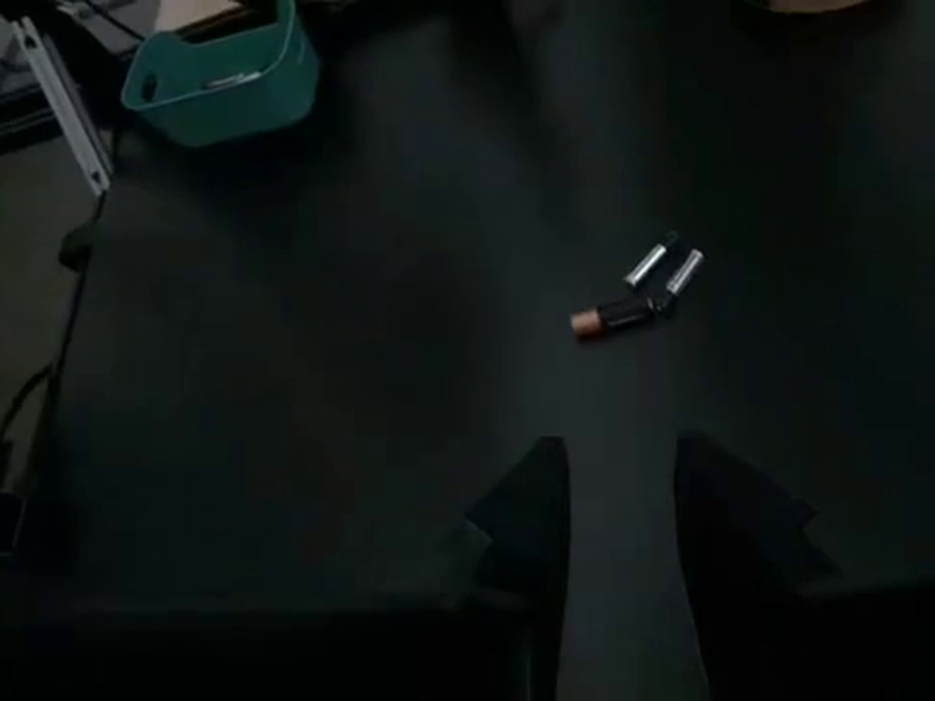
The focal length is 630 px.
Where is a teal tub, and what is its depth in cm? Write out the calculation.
Location: (215, 90)
Edges: (125, 106), (313, 55)
Apparent size = √((313 − 125)² + (106 − 55)²) = 195 px
Physical size ≈ 16.3 cm
Depth = focal length × physical size / apparent size = 630 × 16.3 / 195 = 52.7 cm
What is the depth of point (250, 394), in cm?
43.3
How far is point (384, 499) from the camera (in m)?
0.374
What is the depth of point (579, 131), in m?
0.462
